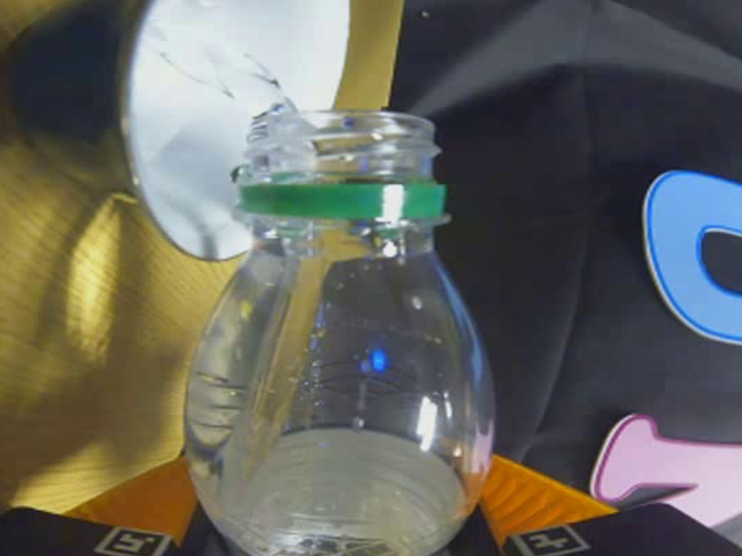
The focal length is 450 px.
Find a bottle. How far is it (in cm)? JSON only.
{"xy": [338, 413], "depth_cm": 7.9}
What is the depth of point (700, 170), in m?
0.47
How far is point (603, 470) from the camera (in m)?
0.36
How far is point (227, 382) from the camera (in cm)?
8.4
